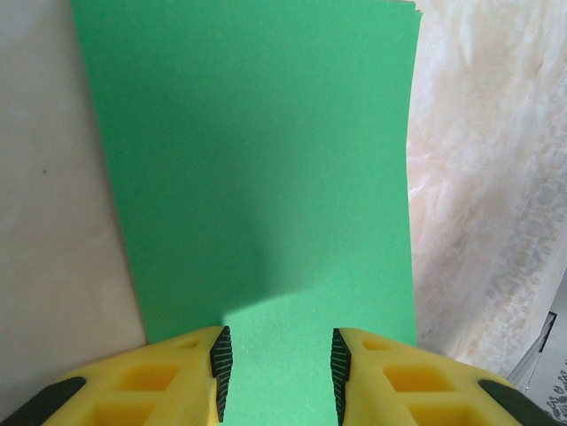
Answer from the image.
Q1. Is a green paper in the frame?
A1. Yes

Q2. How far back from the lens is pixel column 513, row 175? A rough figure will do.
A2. 21 centimeters

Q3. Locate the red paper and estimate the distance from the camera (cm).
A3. I can't answer that: there isn't a red paper in the photo.

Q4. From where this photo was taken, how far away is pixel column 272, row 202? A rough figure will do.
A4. 9 centimeters

